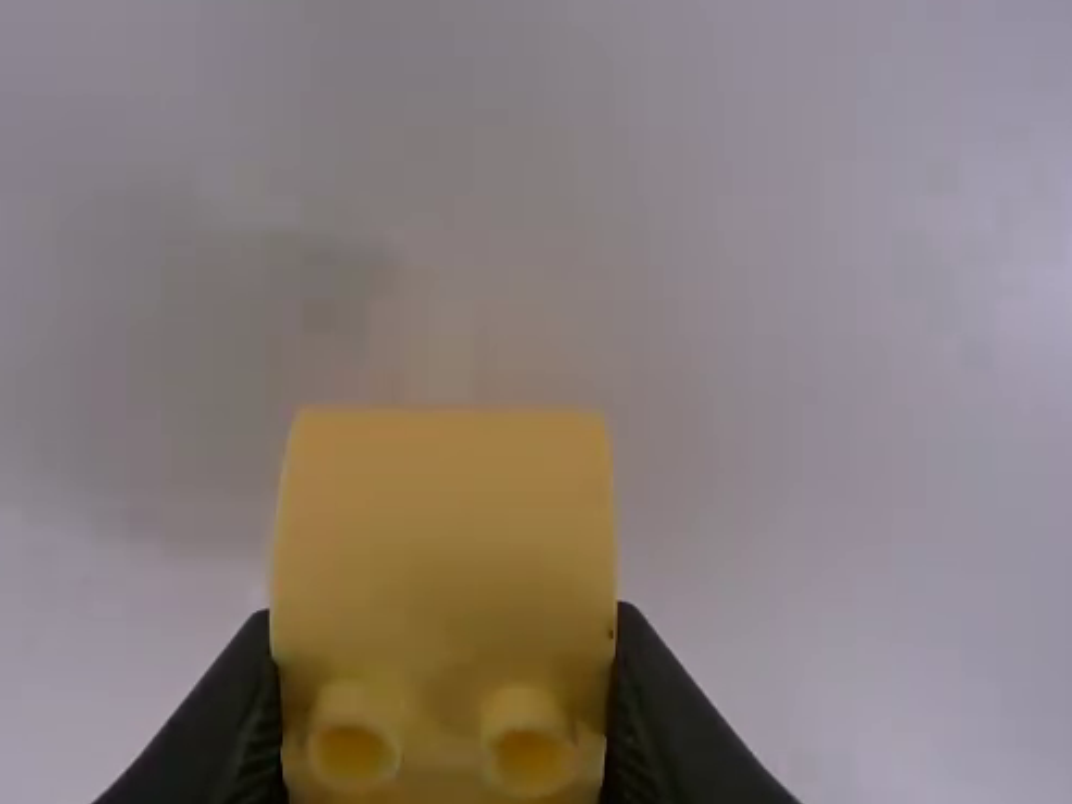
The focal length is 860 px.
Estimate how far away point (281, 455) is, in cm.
11.3
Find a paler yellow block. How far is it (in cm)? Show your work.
Position in the image: (446, 583)
Edge pixels: (272, 632), (614, 632)
Size in the image = 614 − 272 = 342 px
Actual size ≈ 3.2 cm
Depth = focal length × actual size ÷ size in the image = 860 × 3.2 ÷ 342 = 8.0 cm
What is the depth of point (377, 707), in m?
0.07
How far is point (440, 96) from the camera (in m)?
0.09
